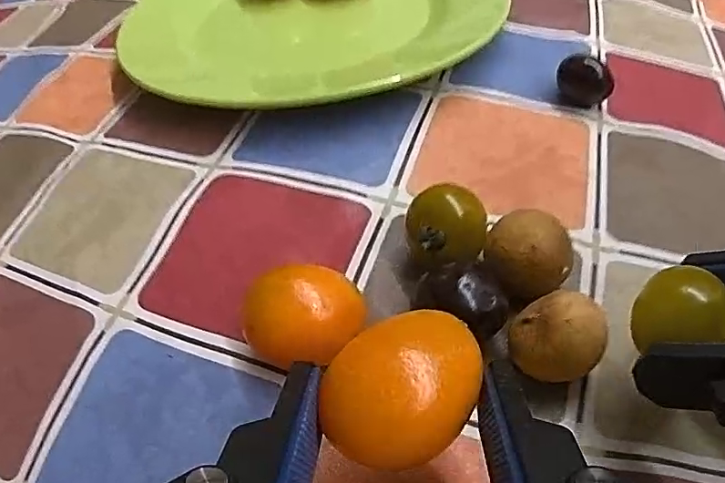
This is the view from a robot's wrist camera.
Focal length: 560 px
**Would the lone plum have a bigger row number than the orange at [400, 388] in an image array where row 0 is the top?
(A) no
(B) yes**
A

**Turn the image upside down: which of the orange at [400, 388] or the lone plum would now appear lower?
(A) the orange
(B) the lone plum**
B

**If a detector's box for the lone plum landed squarely on the orange at [400, 388], is the box displaced to the right or left of where it belongs?
(A) right
(B) left**
B

**Sweeping your eyes across this photo in one direction, from which side, right or left, should you start so that the orange at [400, 388] is seen before the lone plum?
(A) right
(B) left**
B

**When painting this scene from back to front, would the lone plum be painted after the orange at [400, 388]?
(A) yes
(B) no**
B

